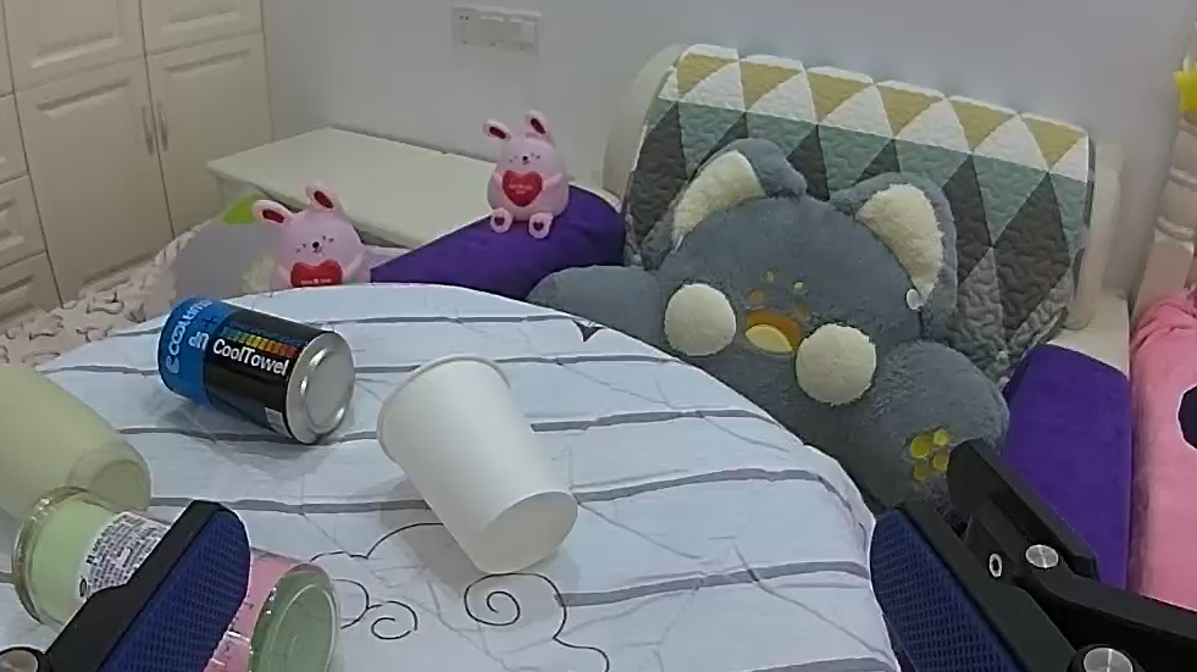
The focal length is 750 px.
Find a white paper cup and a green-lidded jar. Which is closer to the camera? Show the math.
White paper cup: at (481, 465), depth ≈ 31.7 cm
Green-lidded jar: at (84, 562), depth ≈ 23.9 cm
Comparison: 23.9 < 31.7
Answer: green-lidded jar
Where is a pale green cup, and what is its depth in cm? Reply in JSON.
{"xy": [48, 453], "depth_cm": 29.5}
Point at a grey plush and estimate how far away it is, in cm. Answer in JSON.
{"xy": [790, 331], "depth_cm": 85.4}
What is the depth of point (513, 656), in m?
0.281
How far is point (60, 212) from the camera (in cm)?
170.7
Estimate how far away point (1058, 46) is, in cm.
84.9
